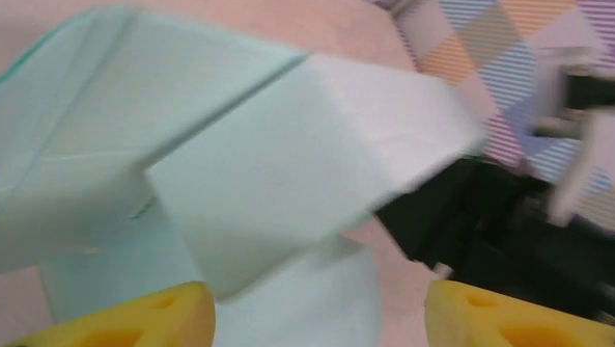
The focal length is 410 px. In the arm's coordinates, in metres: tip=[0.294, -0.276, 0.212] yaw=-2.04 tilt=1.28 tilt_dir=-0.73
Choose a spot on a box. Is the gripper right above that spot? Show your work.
Box: at (250, 167)
Spot straight below the gripper: below the image
Error right in the image ≈ -0.027 m
Error up in the image ≈ 0.021 m
Image right, in the arm's axes = (cos(yaw), sin(yaw)) = (cos(-2.04), sin(-2.04)) = (-0.452, -0.892)
Image up, in the arm's axes = (-sin(yaw), cos(yaw)) = (0.892, -0.452)
Move = error right · image right + error up · image up = -0.027 · (-0.452, -0.892) + 0.021 · (0.892, -0.452) = (0.031, 0.015) m
Goal = tip + move = (0.294, -0.276) + (0.031, 0.015) = (0.325, -0.261) m
Distance to move = √(0.031² + 0.015²) = 0.034 m
Lined up (within 0.02 m)? 0.034 ≥ 0.02, so no
